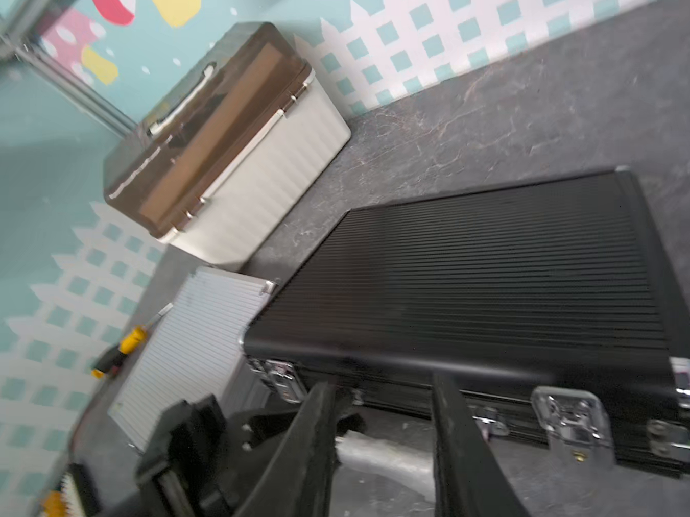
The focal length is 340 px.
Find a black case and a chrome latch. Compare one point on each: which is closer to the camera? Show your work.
Black case: pixel (513, 286), depth ≈ 23.0 cm
Chrome latch: pixel (570, 412), depth ≈ 16.1 cm
Compare the depths: 16.1 < 23.0
Closer to the camera: chrome latch
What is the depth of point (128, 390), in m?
0.45
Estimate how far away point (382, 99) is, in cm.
66.2
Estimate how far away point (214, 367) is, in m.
0.39
